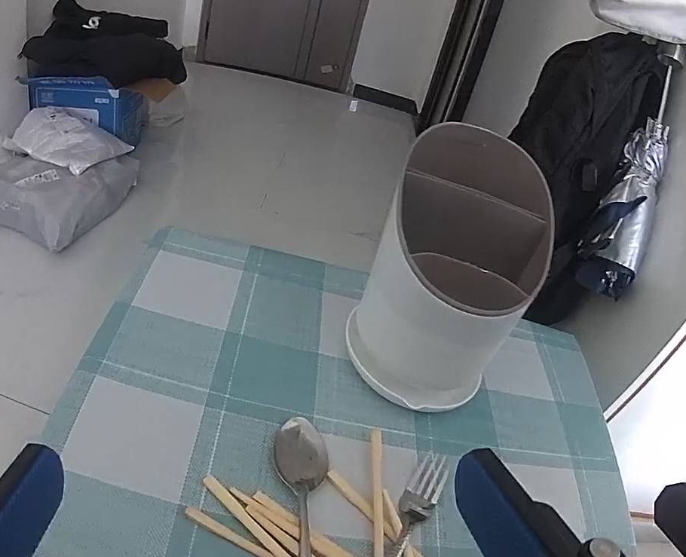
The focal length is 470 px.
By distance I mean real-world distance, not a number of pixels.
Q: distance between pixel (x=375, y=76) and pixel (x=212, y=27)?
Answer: around 933 mm
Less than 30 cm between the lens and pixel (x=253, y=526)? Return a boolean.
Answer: true
